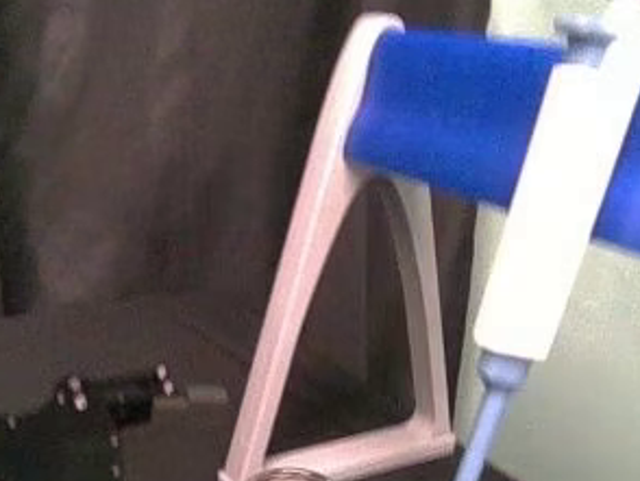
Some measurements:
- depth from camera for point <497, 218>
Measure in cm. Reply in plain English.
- Looking through the camera, point <497, 218> is about 88.9 centimeters away.
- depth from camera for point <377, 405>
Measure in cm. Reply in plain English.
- Looking through the camera, point <377, 405> is about 63.8 centimeters away.
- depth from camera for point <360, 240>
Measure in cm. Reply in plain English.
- Looking through the camera, point <360, 240> is about 93.4 centimeters away.
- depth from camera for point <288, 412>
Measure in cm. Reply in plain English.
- Looking through the camera, point <288, 412> is about 61.8 centimeters away.
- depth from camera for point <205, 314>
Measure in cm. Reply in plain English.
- Looking through the camera, point <205, 314> is about 76.5 centimeters away.
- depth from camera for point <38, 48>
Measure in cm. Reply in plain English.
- Looking through the camera, point <38, 48> is about 69.2 centimeters away.
